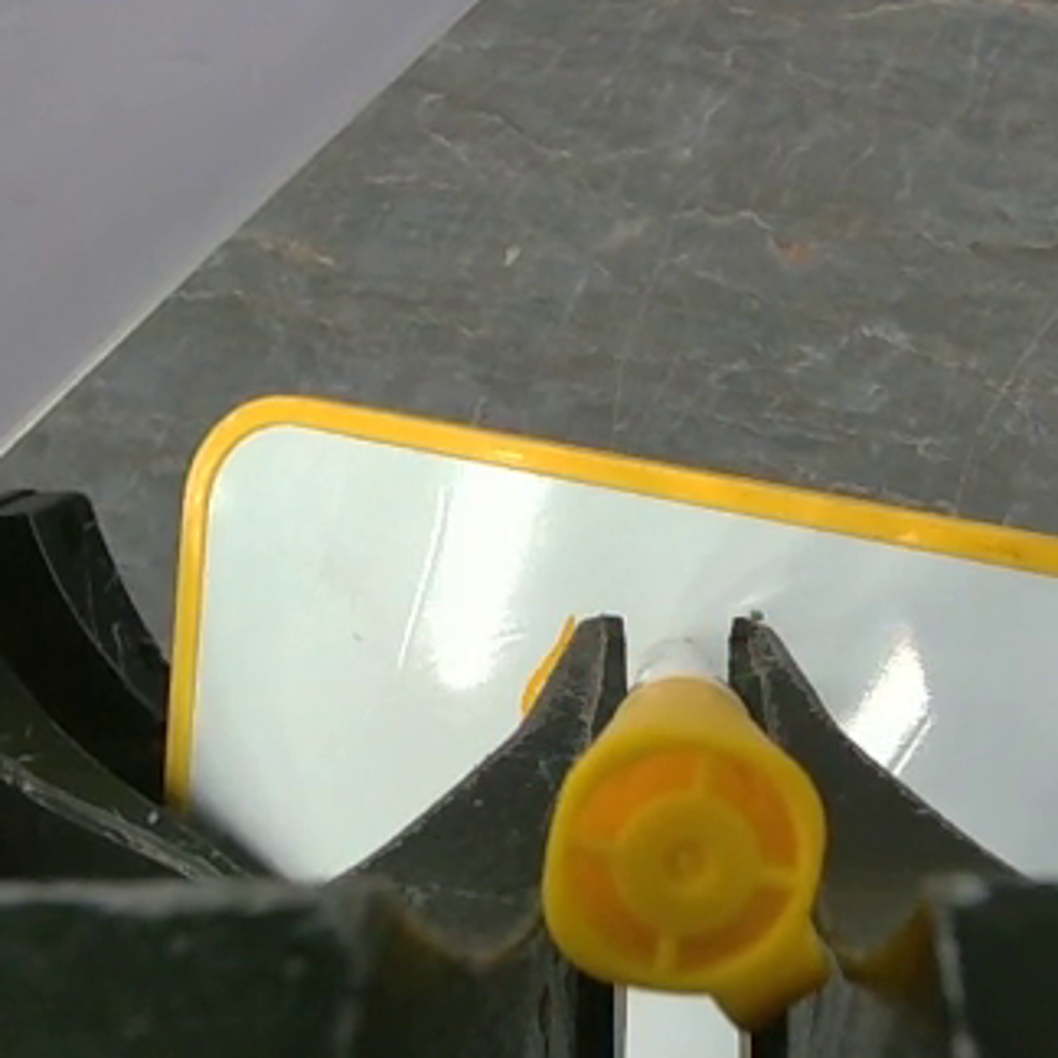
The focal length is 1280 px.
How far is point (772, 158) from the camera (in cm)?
52.2
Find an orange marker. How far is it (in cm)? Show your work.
Location: (687, 857)
Edges: (662, 989), (752, 720)
Apparent size = √((752 − 662)² + (989 − 720)²) = 284 px
True size ≈ 1.7 cm
Depth = focal length × true size / apparent size = 1280 × 1.7 / 284 = 7.7 cm
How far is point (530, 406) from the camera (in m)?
0.495
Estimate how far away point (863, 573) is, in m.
0.208
